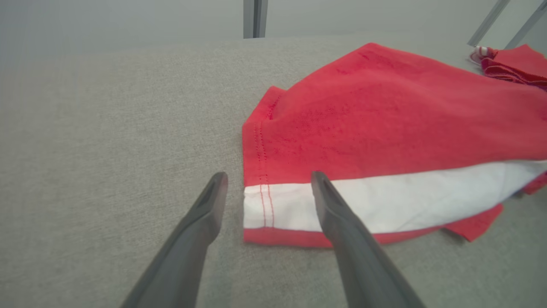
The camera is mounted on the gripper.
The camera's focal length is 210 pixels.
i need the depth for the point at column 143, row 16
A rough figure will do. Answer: 0.51 meters
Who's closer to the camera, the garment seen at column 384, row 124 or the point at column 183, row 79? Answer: the garment seen at column 384, row 124
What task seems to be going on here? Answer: Handling or folding cloth
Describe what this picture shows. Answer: A two-fingered gripper is held over a pale surface where a piece of red fabric with a white stripe lies, with more red cloth at the right edge.
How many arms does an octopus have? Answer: Eight
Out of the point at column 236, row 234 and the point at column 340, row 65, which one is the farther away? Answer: the point at column 340, row 65
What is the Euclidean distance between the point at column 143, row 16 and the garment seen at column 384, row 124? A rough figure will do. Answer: 0.61 meters
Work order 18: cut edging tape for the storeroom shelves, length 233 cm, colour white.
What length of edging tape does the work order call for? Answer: 233 cm
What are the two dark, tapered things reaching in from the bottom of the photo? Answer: Gripper fingers
